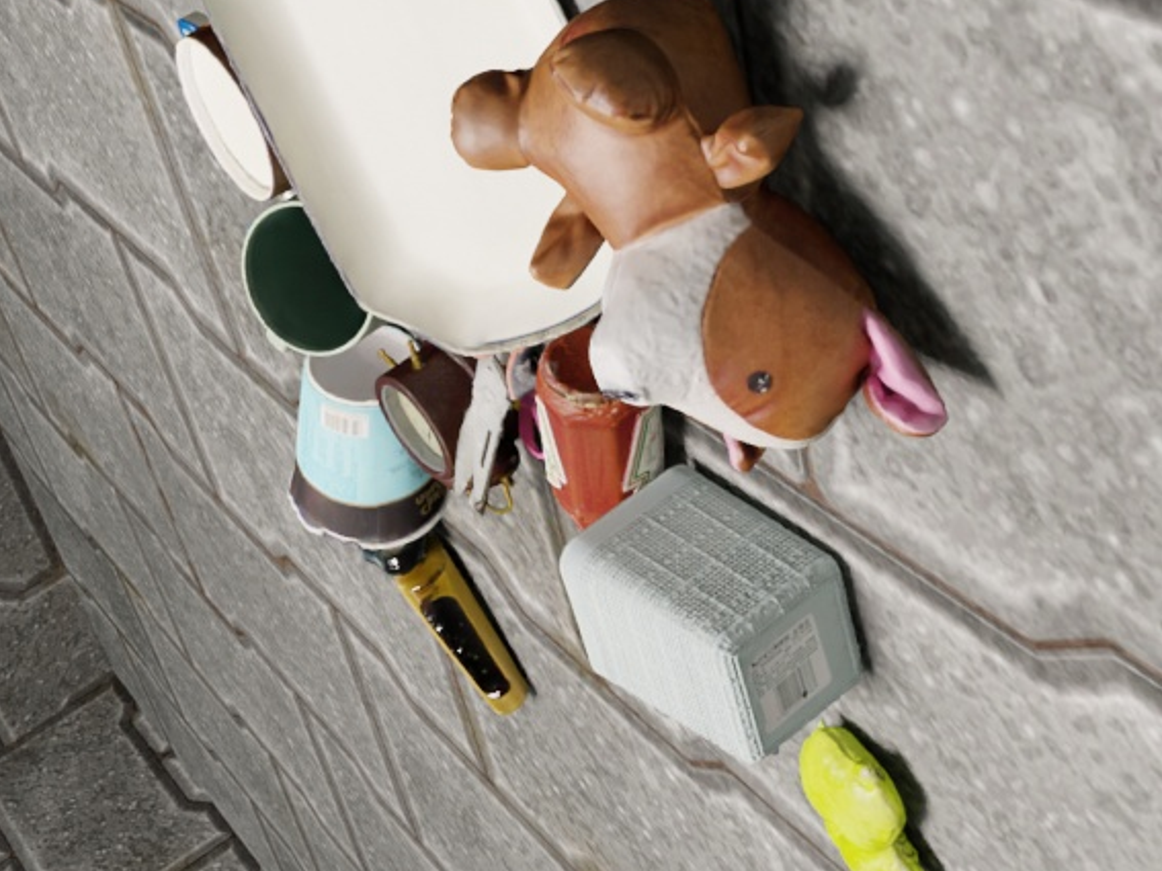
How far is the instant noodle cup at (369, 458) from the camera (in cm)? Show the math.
Edges: (371, 327), (371, 551)
Actual span ≈ 14.6 cm
Apparent span = 551 − 327 = 224 px
Focal length ≈ 1880 px
Distance from the camera = focal length × actual span / apparent span = 1880 × 14.6 / 224 = 122.5 cm
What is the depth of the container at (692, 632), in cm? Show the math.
Edges: (582, 531), (841, 697)
Actual span ≈ 14.8 cm
Apparent span = √((841 − 582)² + (697 − 531)²) = 308 px
Distance from the camera = focal length × actual span / apparent span = 1880 × 14.8 / 308 = 90.3 cm
